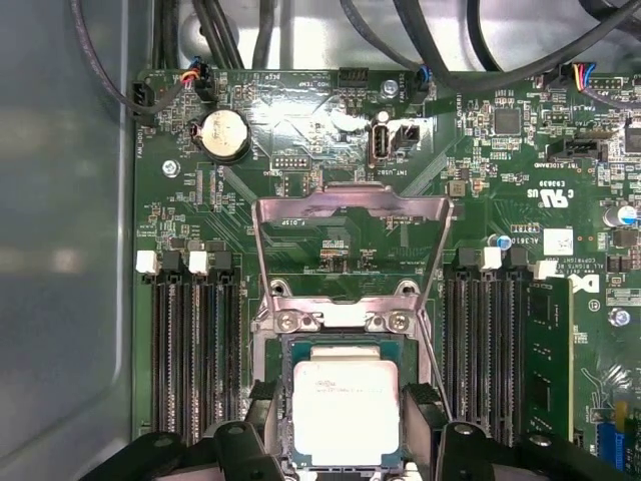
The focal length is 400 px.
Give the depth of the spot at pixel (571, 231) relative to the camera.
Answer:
Around 17.4cm
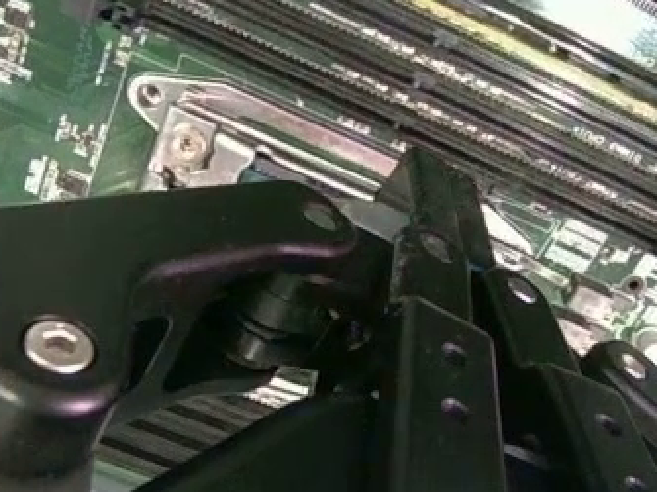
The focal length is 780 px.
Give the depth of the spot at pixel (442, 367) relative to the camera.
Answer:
Around 8.8cm
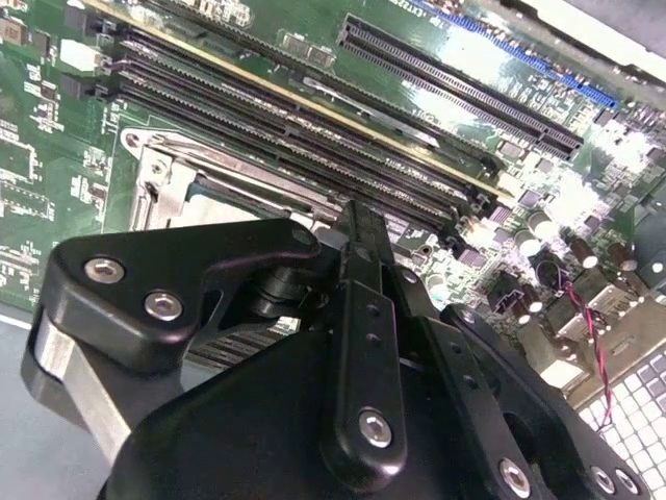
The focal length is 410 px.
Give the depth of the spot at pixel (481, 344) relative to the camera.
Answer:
Around 10.8cm
